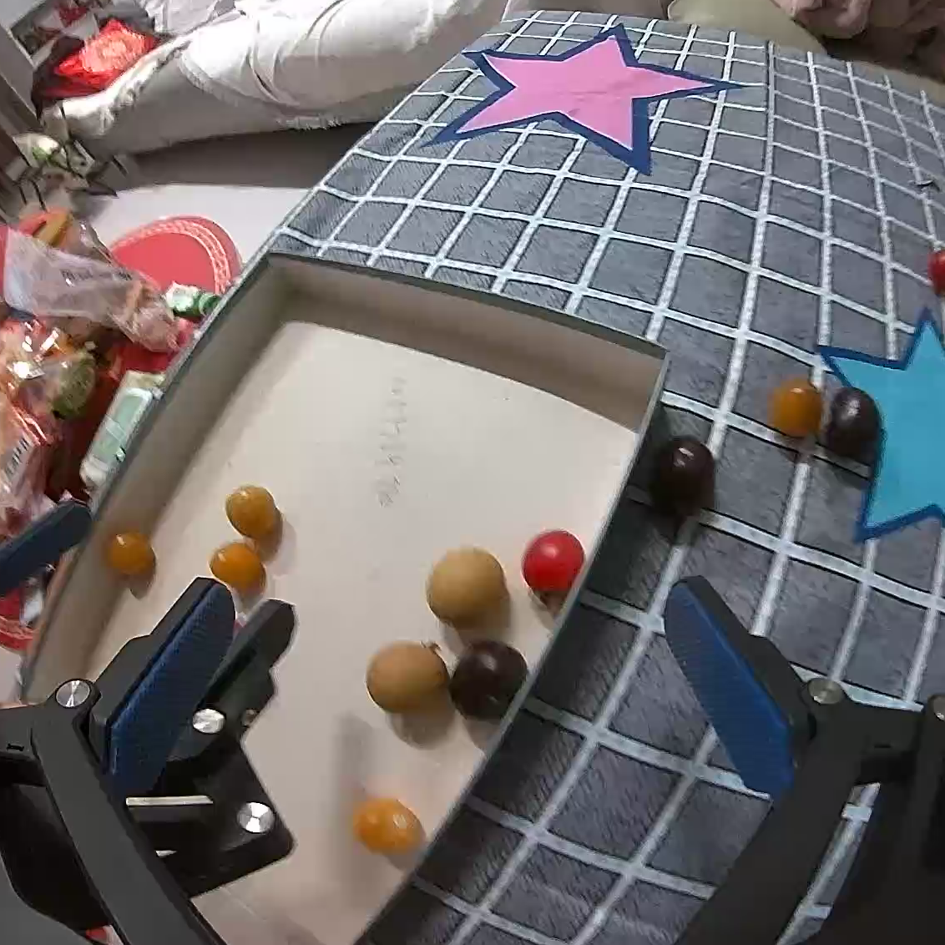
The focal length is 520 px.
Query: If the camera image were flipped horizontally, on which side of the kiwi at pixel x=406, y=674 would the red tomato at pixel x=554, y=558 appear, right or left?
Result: Left.
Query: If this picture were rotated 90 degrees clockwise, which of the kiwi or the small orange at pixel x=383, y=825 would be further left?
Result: The small orange.
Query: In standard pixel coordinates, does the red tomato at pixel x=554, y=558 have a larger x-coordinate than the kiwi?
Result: Yes.
